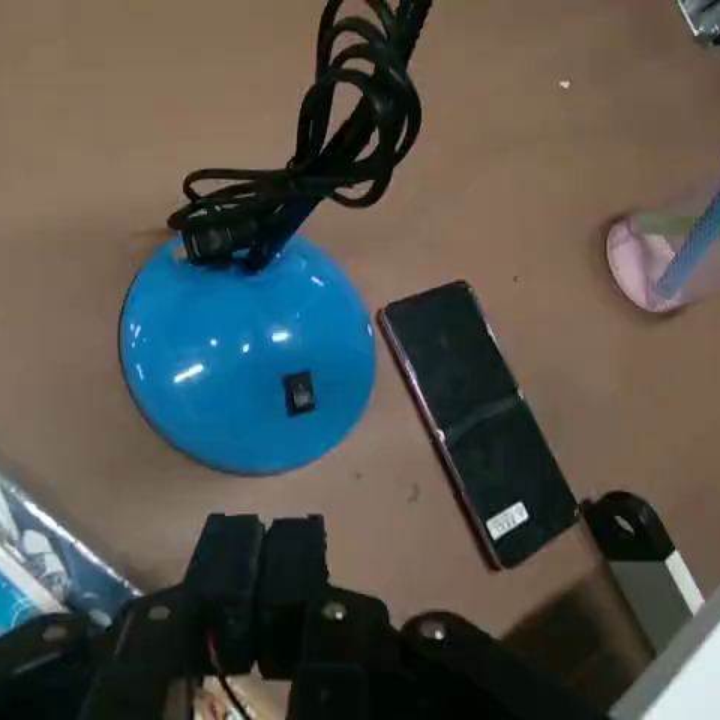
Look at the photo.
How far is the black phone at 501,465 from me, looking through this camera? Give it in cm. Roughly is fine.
35 cm
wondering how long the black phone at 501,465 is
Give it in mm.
168 mm
